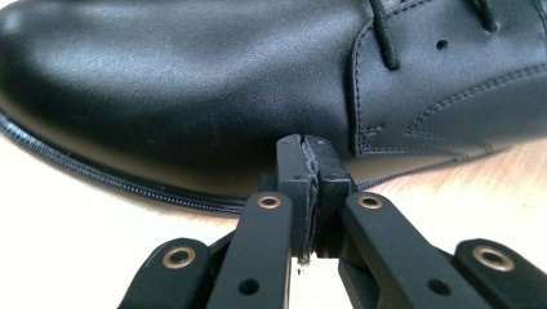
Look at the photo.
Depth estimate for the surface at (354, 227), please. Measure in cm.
The depth is 6.8 cm.
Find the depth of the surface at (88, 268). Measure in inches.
Somewhere near 4.5 in.
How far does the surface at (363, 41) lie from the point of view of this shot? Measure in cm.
9.9 cm from the camera.
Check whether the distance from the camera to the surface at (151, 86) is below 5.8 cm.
No.
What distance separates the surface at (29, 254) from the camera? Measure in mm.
Approximately 111 mm.
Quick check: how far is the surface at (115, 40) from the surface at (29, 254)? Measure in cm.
The distance is about 9.1 cm.
